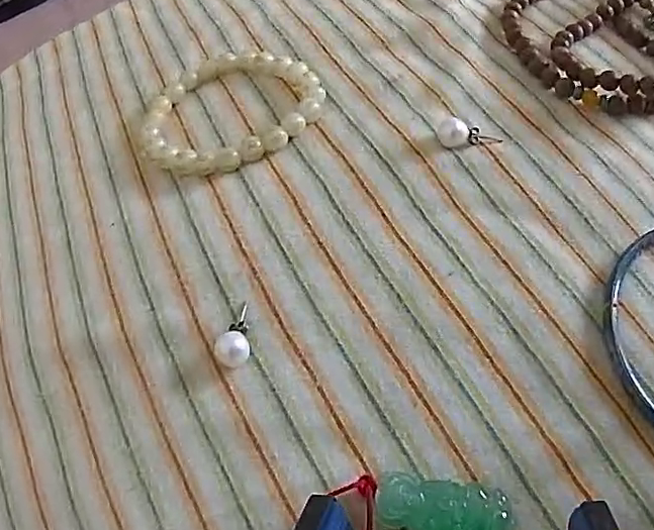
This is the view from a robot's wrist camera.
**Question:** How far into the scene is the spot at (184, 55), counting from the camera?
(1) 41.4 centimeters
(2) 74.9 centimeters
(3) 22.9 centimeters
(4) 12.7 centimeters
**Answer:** 3

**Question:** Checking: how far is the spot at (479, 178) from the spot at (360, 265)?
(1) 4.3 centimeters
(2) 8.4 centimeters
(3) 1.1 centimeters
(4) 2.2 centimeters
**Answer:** 1

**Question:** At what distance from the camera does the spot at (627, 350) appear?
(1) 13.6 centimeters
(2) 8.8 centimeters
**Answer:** 1

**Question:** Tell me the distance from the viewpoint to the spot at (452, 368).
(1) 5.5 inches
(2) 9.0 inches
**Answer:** 1

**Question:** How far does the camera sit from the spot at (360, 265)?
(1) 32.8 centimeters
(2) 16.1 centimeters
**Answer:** 2

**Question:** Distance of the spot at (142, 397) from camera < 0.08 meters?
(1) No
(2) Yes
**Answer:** 1

